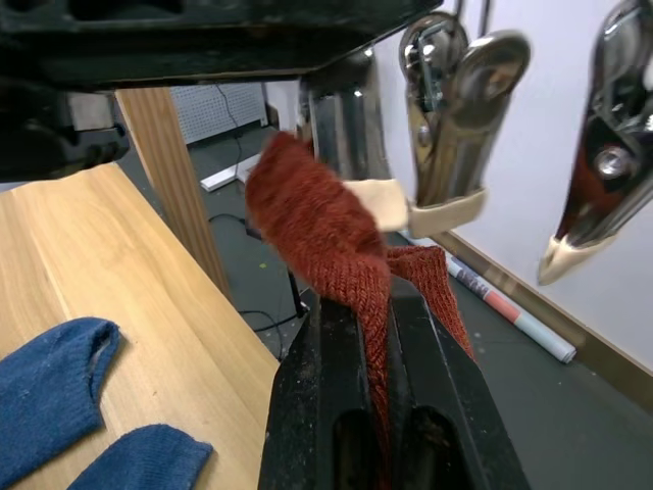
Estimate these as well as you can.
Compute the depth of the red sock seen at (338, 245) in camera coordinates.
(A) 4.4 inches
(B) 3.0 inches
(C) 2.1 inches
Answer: B
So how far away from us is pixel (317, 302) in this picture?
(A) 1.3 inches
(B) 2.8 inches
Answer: B
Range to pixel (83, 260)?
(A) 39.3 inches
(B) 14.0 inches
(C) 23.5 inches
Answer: B
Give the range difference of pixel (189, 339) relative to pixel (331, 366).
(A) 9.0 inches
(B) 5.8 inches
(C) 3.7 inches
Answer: A
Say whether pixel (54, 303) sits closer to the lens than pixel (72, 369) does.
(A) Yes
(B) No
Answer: B
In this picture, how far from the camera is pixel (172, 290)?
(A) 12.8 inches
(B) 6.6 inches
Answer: A
